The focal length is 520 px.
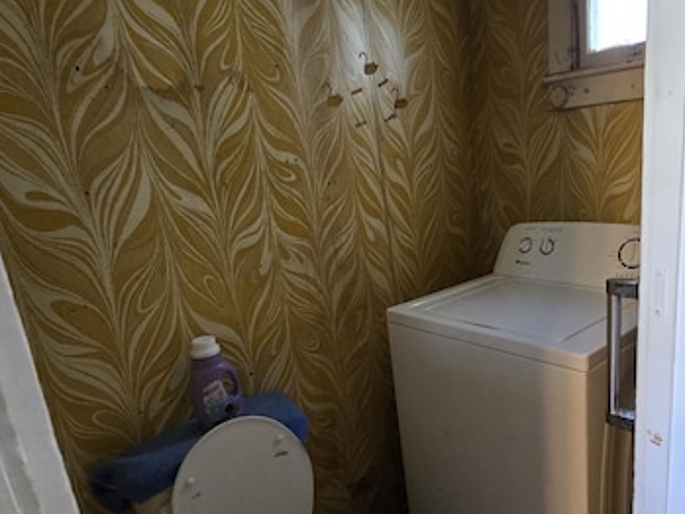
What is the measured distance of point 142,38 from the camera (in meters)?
1.34

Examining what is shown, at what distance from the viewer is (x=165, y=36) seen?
4.49 feet

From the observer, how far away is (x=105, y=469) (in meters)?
1.30

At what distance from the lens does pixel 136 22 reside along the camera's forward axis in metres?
1.33

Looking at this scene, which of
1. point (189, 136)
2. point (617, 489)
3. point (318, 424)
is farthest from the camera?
point (318, 424)

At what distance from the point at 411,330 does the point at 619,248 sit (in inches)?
26.7

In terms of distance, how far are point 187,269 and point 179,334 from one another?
17 centimetres

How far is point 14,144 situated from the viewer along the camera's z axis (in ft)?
3.96

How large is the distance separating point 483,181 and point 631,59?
679 mm

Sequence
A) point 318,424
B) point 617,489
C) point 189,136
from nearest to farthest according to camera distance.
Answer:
point 617,489 → point 189,136 → point 318,424

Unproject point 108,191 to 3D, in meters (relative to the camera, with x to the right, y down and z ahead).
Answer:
(-0.53, -0.15, 1.32)

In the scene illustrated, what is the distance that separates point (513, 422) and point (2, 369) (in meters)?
1.14

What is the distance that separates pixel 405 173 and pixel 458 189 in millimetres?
279

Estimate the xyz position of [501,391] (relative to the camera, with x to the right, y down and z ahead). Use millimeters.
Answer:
(405, 339, 1231)

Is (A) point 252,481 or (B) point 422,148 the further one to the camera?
(B) point 422,148

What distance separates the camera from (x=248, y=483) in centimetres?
131

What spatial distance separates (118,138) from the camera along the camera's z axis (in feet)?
4.35

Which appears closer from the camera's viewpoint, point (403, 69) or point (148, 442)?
point (148, 442)

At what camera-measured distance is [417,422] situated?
153cm

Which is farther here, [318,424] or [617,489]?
[318,424]

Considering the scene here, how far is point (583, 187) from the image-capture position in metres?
1.65

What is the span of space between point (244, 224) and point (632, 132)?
119 centimetres

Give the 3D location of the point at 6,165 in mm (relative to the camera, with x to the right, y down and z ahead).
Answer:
(-680, -182, 1202)
